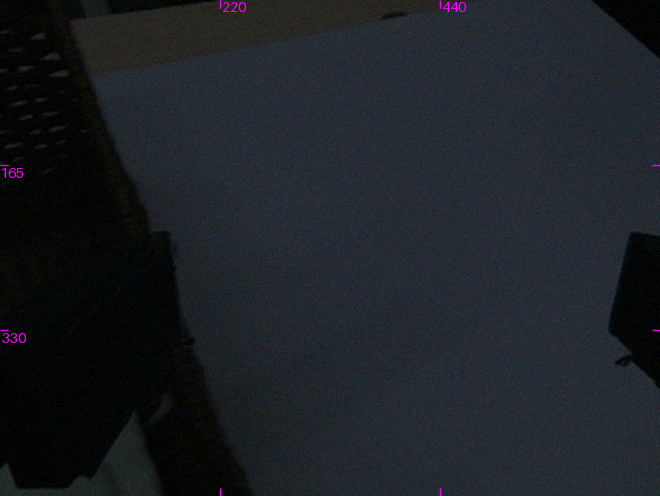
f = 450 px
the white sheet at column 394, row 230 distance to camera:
12.0 inches
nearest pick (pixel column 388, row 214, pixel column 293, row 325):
pixel column 293, row 325
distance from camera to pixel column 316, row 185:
12.3 inches
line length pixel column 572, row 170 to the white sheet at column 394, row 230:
6.9 inches
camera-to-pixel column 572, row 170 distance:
14.1 inches
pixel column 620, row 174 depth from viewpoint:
14.4 inches
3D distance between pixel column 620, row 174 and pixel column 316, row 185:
10.4 inches
